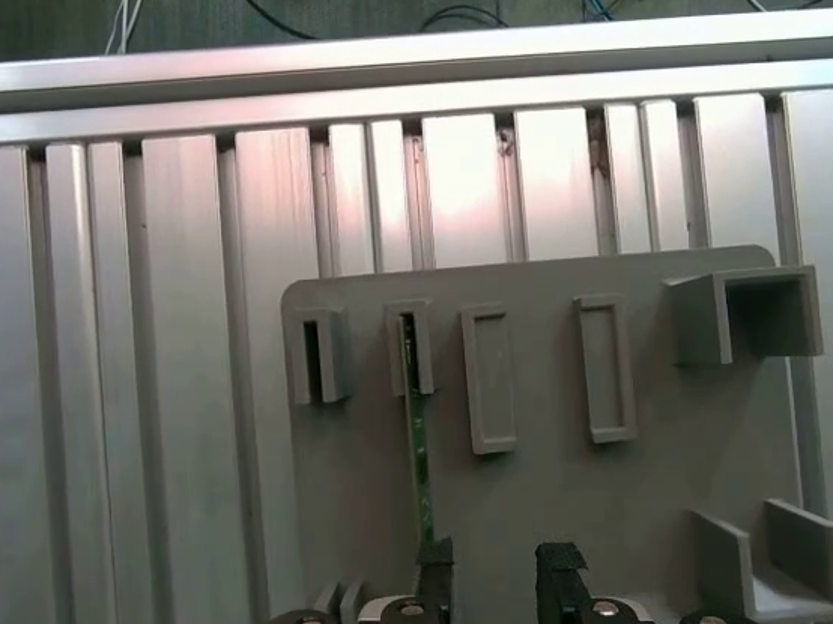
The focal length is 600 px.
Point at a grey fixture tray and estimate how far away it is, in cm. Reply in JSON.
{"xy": [608, 409], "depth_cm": 23.5}
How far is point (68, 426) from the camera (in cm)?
24.6
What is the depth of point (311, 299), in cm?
24.3
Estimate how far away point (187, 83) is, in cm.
25.1
